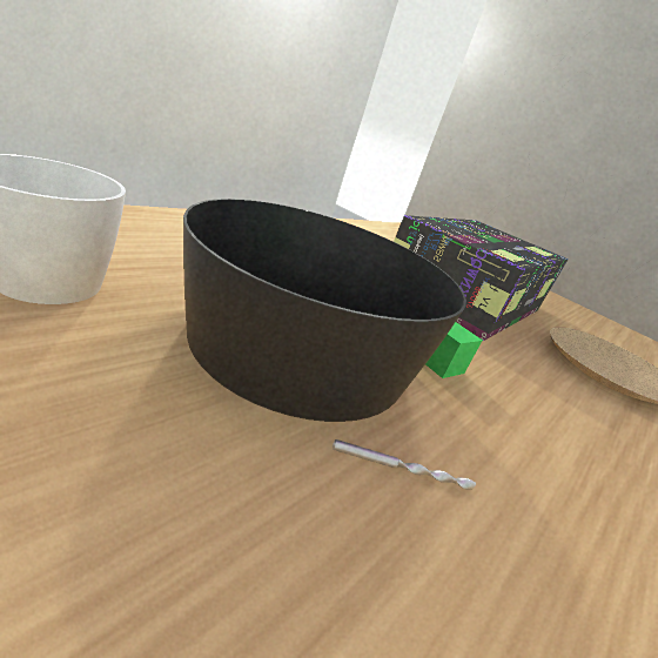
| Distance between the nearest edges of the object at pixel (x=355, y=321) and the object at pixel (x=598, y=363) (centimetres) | 20.1 |
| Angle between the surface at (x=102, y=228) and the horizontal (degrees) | 84 |
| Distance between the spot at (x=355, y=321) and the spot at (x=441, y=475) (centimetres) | 9.8 |
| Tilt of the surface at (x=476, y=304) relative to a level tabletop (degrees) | 90 |
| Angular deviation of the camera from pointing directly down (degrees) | 64 |
